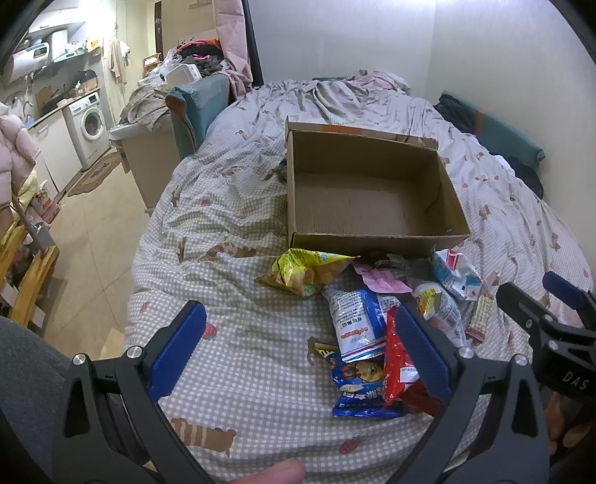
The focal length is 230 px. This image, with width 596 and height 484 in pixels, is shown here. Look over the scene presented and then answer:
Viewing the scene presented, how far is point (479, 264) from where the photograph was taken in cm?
33.5

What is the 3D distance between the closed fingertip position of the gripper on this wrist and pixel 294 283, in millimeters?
104

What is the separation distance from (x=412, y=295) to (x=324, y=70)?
168.6cm

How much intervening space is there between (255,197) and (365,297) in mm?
254

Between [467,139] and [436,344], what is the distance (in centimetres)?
112.6

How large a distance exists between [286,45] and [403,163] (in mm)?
1456

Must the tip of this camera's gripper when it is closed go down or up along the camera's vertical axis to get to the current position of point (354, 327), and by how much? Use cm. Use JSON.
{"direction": "down", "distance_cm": 5.9}

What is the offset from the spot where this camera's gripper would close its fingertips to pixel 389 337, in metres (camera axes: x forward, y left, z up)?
(0.075, -0.092, -0.066)

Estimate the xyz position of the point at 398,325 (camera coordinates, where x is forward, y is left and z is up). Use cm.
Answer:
(10.3, -5.0, -4.4)

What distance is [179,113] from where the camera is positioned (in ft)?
1.45

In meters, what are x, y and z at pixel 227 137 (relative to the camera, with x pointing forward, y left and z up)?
(0.569, 0.200, 0.280)

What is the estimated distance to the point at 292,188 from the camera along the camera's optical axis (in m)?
0.29

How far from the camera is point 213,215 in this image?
0.39 meters

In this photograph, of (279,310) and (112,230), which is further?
(112,230)

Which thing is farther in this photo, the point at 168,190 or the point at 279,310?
the point at 168,190

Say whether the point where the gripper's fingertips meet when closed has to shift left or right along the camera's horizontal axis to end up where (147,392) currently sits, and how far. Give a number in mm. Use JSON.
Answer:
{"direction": "left", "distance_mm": 45}

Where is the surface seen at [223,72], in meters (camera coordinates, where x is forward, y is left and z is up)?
(0.756, 0.328, 0.715)

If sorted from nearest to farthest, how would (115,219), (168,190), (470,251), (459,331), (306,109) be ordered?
(459,331), (470,251), (168,190), (306,109), (115,219)

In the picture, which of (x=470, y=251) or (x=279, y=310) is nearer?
(x=279, y=310)

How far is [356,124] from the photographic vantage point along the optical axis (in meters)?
0.80

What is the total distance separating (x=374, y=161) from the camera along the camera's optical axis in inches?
15.57

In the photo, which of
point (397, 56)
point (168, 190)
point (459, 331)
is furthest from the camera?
point (397, 56)

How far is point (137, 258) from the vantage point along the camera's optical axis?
1.204ft

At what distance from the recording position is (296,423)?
0.559 ft

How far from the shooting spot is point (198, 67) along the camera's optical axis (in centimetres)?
70.7

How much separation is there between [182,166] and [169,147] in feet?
1.00

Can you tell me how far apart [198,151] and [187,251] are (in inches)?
12.86
